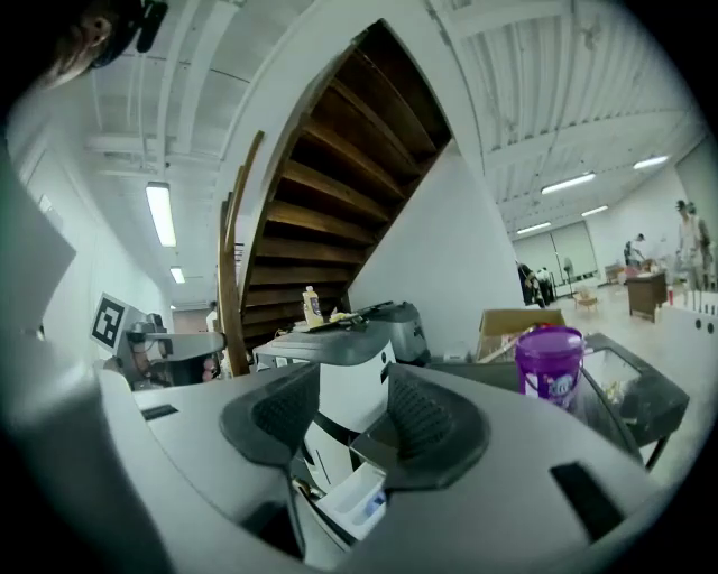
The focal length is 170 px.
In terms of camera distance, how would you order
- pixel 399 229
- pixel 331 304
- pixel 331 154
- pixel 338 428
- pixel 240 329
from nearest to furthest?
pixel 338 428, pixel 331 154, pixel 240 329, pixel 399 229, pixel 331 304

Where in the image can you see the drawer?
[351, 500]

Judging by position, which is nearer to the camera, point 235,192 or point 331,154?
point 331,154

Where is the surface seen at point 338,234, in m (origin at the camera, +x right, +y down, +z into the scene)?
(-0.163, -0.414, 1.414)

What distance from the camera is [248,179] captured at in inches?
44.89

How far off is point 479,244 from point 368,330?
4.203ft

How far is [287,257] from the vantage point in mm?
1259

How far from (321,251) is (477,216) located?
144.5cm

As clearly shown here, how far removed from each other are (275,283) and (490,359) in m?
1.592

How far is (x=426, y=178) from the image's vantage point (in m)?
1.451

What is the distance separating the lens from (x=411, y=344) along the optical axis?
3.946 ft

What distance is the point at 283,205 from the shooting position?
102.7 centimetres

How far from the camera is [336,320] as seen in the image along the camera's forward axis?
2.409 ft

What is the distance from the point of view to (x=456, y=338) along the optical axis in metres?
1.418

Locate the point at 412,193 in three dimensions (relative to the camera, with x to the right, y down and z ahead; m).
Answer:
(0.552, -0.901, 1.539)

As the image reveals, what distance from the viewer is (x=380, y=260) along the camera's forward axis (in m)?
1.845

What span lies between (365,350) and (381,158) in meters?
1.380

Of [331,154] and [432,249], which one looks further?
[432,249]
